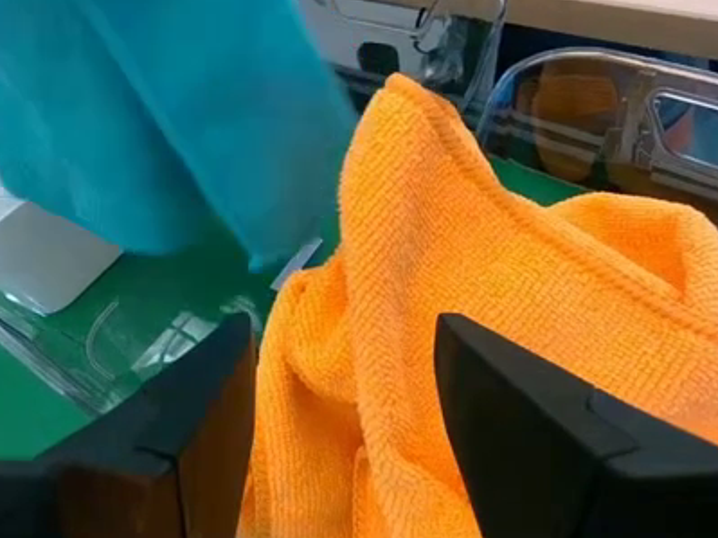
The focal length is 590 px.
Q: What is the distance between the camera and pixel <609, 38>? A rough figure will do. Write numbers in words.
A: forty-one centimetres
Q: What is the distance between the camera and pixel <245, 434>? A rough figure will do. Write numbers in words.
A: nine centimetres
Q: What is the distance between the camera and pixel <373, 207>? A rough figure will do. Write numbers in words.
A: fifteen centimetres
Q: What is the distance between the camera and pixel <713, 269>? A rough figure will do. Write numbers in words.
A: sixteen centimetres
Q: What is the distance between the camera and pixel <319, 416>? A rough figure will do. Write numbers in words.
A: eighteen centimetres
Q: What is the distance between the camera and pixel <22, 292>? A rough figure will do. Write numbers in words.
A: thirty-one centimetres
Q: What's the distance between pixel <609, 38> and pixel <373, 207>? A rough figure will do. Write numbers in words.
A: thirty-four centimetres
